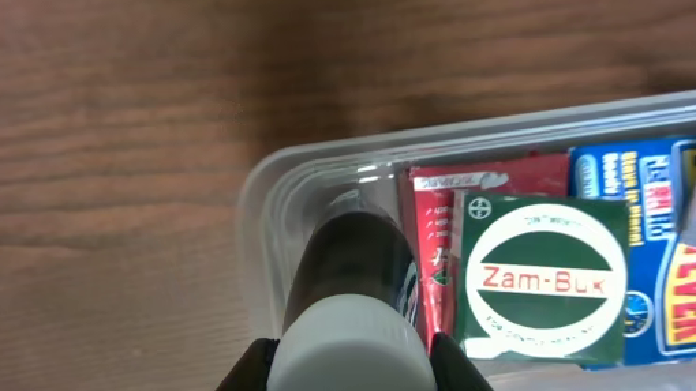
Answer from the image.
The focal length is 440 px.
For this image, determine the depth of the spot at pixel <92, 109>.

0.216 m.

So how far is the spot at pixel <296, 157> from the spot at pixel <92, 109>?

That's roughly 0.104 m.

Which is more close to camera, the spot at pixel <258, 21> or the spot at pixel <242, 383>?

It's the spot at pixel <242, 383>.

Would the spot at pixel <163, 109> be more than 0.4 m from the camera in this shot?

no

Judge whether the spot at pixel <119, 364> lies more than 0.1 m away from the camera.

yes

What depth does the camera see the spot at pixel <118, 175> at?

It's roughly 0.217 m from the lens.

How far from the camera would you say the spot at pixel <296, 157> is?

That's 0.218 m.

